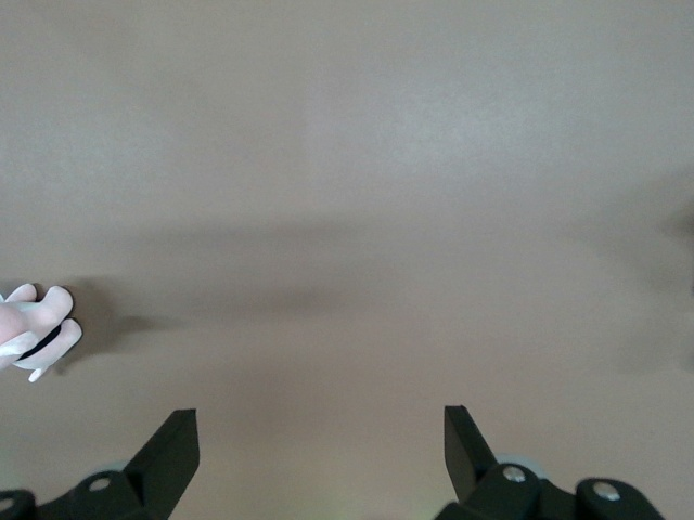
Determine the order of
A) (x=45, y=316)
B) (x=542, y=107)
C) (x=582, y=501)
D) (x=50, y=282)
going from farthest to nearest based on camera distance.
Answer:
1. (x=50, y=282)
2. (x=45, y=316)
3. (x=542, y=107)
4. (x=582, y=501)

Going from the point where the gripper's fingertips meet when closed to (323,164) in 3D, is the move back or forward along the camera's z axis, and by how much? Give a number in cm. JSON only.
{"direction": "forward", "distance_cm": 39.8}

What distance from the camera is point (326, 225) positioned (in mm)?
579

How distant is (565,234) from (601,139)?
5.02 inches

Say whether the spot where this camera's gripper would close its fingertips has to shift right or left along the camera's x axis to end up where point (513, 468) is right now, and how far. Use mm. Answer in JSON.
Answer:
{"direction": "right", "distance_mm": 52}

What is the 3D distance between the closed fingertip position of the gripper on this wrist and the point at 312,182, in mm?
439

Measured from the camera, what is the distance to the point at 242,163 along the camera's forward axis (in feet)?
1.866

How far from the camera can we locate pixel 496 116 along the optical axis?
53.4 cm

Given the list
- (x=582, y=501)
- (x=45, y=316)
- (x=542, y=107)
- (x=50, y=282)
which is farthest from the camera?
(x=50, y=282)

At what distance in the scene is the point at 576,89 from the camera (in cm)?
52.1

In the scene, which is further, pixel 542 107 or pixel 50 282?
pixel 50 282

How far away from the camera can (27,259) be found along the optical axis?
2.031 feet

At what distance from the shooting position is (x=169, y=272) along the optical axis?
23.96 inches

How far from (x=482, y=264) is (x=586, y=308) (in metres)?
0.158

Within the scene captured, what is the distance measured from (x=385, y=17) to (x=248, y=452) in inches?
25.85

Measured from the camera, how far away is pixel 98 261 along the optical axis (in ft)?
2.008

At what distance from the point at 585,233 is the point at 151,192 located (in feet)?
1.957

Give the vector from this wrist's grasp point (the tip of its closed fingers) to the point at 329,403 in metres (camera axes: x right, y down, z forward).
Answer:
(-0.020, 0.155, 0.471)

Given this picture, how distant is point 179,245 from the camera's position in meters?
0.599

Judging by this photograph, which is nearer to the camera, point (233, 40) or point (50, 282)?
point (233, 40)

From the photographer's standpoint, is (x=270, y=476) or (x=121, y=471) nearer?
(x=121, y=471)

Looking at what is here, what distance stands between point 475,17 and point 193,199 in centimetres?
43.6

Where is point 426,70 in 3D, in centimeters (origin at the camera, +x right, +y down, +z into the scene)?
(9.8, -24.2, 52.9)

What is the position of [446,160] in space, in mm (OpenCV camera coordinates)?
(127, -133, 550)

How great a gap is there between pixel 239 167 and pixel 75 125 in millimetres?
236

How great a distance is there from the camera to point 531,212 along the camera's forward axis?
55.6 centimetres

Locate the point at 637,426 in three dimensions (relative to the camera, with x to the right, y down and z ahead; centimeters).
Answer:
(42.2, 24.2, 60.9)
